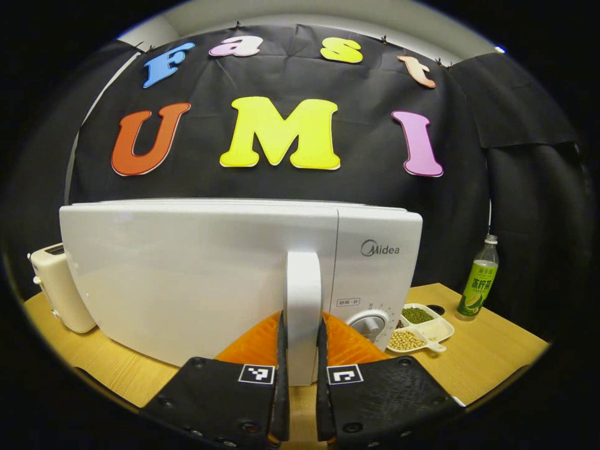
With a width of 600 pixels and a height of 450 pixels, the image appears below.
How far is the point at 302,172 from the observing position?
1.822 ft

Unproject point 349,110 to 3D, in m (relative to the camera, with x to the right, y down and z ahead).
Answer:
(0.162, -0.442, 0.559)

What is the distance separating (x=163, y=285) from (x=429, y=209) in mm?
746

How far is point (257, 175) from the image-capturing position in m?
0.541

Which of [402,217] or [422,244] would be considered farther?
[422,244]

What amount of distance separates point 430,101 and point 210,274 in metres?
1.003

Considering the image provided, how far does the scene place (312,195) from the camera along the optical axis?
1.839 feet

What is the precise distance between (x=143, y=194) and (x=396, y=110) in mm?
927

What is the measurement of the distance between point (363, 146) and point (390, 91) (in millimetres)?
352

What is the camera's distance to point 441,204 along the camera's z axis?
600 mm

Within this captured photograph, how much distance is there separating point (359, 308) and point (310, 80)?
0.773m

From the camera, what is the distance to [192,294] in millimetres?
143

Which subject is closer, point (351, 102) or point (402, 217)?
point (402, 217)

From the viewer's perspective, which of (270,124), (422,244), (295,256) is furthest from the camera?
(422,244)

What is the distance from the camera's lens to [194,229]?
0.138 m

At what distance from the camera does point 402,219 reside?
139 mm

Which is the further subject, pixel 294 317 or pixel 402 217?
pixel 402 217

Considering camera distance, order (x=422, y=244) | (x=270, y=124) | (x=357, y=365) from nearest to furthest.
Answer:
(x=357, y=365), (x=270, y=124), (x=422, y=244)

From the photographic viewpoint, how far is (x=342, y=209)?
0.140 m

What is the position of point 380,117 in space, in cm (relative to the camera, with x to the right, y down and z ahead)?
(27.7, -43.2, 56.5)

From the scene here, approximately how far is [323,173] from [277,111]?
0.278 metres

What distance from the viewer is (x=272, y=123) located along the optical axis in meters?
0.538

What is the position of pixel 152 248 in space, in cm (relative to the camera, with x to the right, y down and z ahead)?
(-12.8, 2.2, 13.8)
